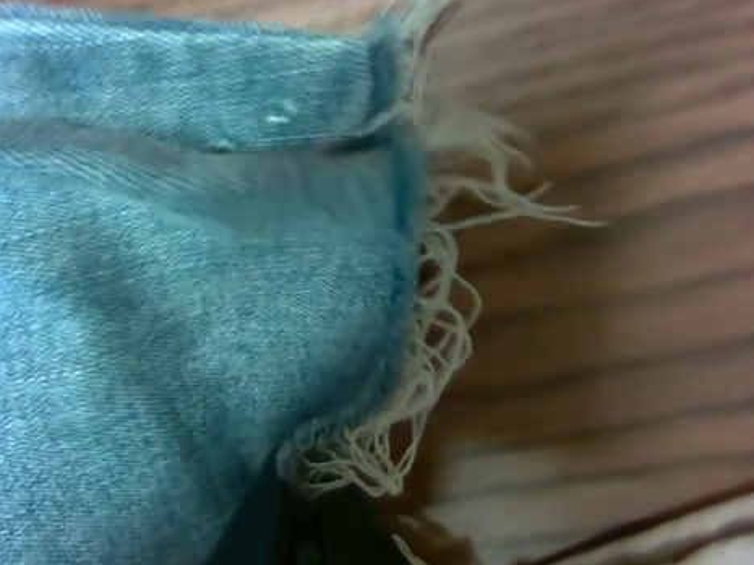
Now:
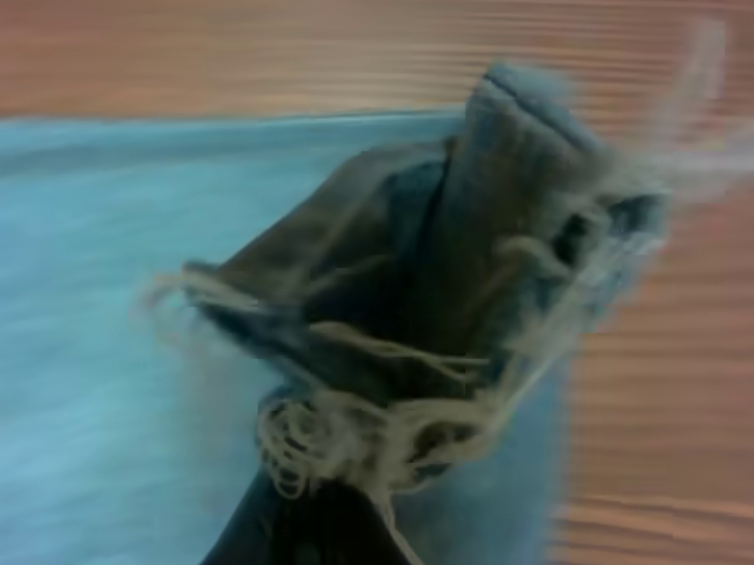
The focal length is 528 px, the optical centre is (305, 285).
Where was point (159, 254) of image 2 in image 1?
out of view
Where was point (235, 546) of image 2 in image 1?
on the gripper
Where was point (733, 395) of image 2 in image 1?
out of view
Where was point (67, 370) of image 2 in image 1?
out of view
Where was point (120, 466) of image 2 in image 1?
out of view
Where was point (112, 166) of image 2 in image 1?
out of view
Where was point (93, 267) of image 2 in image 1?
out of view
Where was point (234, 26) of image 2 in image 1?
out of view
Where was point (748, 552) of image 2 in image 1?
out of view
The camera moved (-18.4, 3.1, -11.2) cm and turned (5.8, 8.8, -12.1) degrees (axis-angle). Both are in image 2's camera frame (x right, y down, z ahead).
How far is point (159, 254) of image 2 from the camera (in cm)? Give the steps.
Same point in image 1: out of view, so can't triangulate
Estimated depth ≈ 21.1 cm
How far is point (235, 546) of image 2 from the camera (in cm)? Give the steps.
Same point in image 1: it moves with the camera, so can't triangulate
Estimated depth ≈ 6.0 cm
